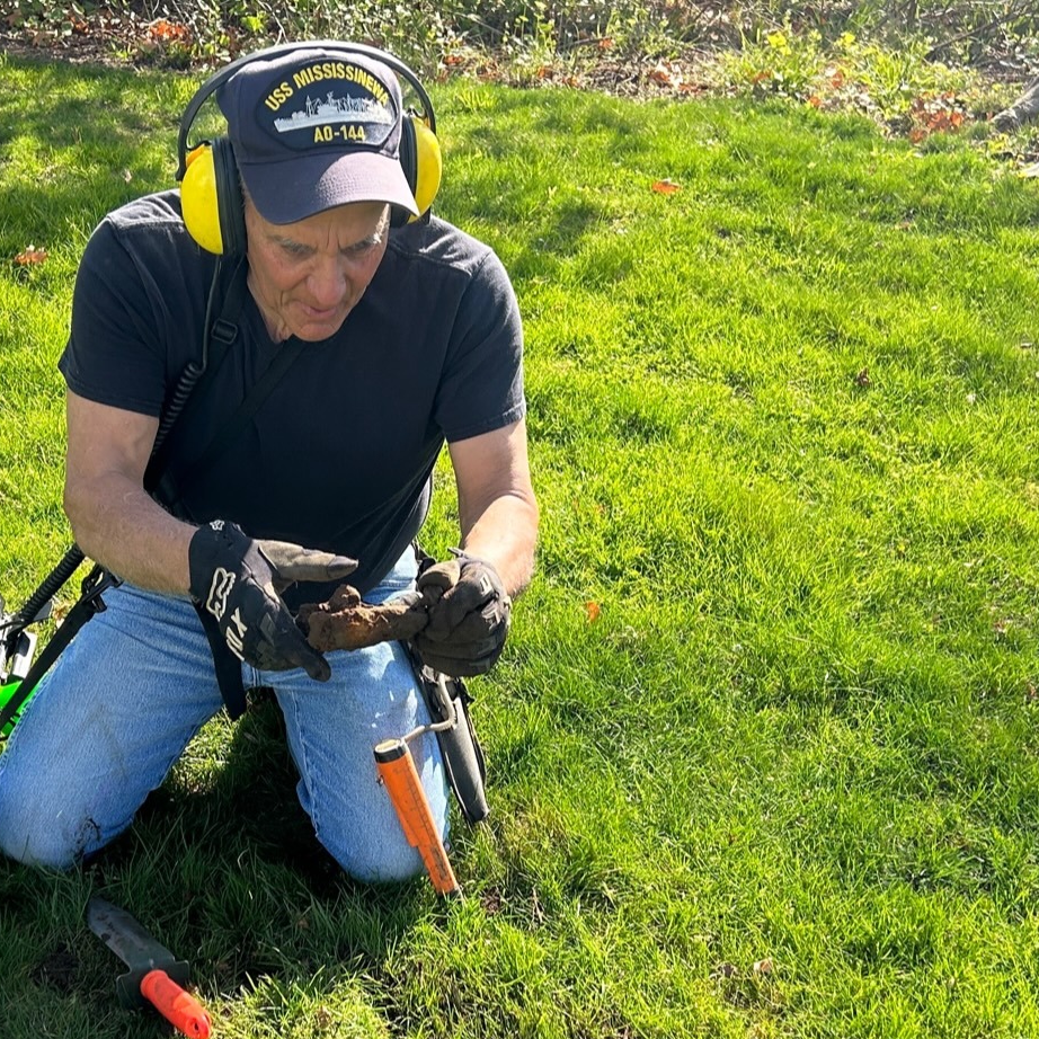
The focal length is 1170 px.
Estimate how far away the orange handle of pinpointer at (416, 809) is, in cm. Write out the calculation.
Opposite edges: (384, 741), (452, 895)
Actual size ≈ 39.3 cm
Size in the image = √((452 − 384)² + (895 − 741)²) = 168 px
Distance = focal length × actual size ÷ size in the image = 1170 × 39.3 ÷ 168 = 273.7 cm
